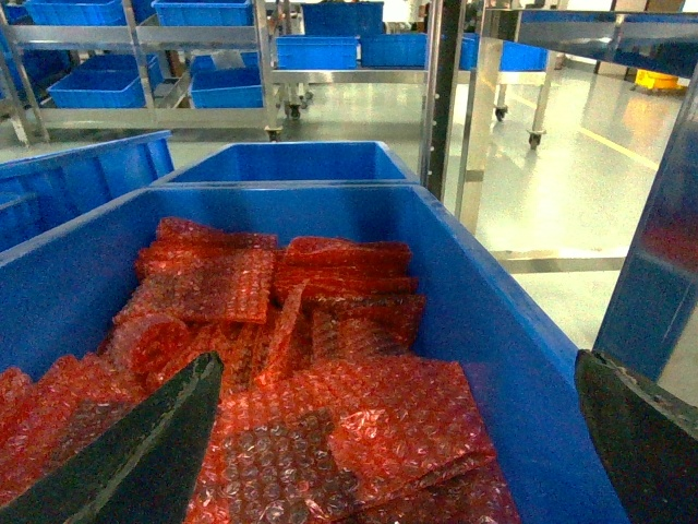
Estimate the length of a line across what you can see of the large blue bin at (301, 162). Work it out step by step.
Real span ≈ 34.5 cm
Edges: (191, 165), (402, 161)
Span in pixels = sqrt((402 - 191)^2 + (165 - 161)^2) = 211 px
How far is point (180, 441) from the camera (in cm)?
8.0
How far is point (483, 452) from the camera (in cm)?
24.1
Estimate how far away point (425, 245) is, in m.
0.438
